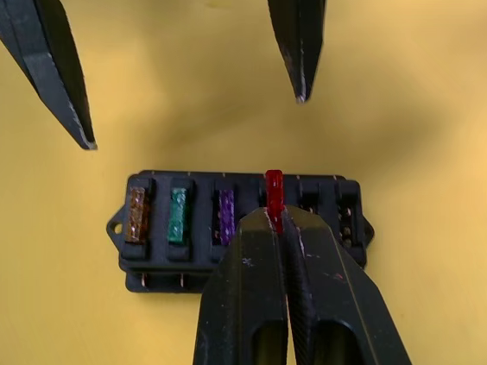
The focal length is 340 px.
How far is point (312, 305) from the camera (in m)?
0.060
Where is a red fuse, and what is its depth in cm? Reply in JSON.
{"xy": [275, 177], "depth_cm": 11.0}
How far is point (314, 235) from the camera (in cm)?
7.4
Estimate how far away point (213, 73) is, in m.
0.169
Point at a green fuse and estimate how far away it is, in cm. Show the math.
Position in the image: (179, 198)
Edges: (175, 243), (179, 188)
Apparent size = √((179 - 175)² + (243 - 188)²) = 55 px
Actual size ≈ 2.1 cm
Depth = focal length · actual size / apparent size = 340 · 2.1 / 55 = 13.0 cm
